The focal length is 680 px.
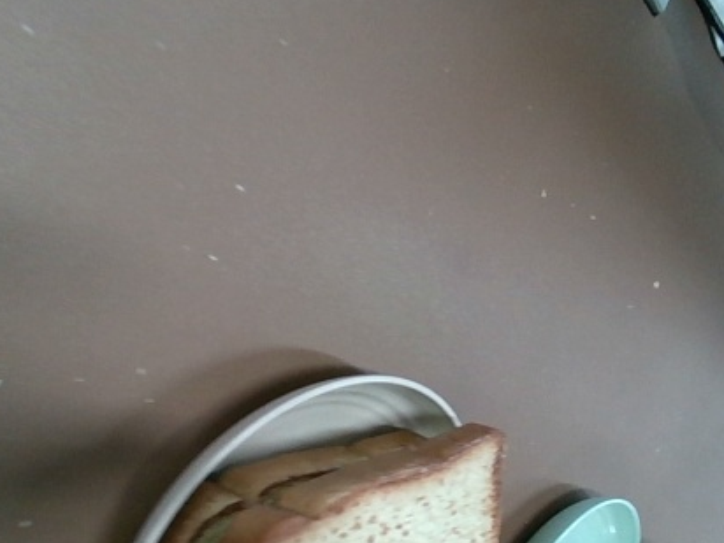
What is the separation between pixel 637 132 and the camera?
1.390ft

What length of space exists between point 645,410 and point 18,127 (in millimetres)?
506

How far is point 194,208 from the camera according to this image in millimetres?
235

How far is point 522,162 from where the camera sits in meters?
0.354

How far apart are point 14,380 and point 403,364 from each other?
0.178 meters

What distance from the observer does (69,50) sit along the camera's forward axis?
0.198 meters

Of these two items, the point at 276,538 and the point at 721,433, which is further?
the point at 721,433

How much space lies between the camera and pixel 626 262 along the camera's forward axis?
18.03 inches

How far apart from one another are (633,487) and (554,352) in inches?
9.21

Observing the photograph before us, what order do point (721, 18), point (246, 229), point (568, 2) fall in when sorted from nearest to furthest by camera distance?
point (246, 229)
point (568, 2)
point (721, 18)

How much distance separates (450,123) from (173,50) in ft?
0.446

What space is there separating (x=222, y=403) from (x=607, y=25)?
28.2 cm

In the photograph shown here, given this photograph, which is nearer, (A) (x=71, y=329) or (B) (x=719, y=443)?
(A) (x=71, y=329)

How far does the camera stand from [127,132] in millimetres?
214

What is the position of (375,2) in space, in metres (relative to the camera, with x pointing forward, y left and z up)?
(0.268, -0.005, 0.101)

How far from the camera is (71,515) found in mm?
228

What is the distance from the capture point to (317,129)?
263 mm

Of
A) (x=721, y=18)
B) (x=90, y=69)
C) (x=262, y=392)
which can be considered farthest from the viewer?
(x=721, y=18)

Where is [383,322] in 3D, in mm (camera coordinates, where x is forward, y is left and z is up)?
(313, -10, -24)

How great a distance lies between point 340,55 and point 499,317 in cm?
17.6

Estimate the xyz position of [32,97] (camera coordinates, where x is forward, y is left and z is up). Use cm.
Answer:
(19.4, 9.3, 4.9)

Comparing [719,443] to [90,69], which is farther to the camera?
[719,443]

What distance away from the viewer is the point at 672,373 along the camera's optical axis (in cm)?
56.4
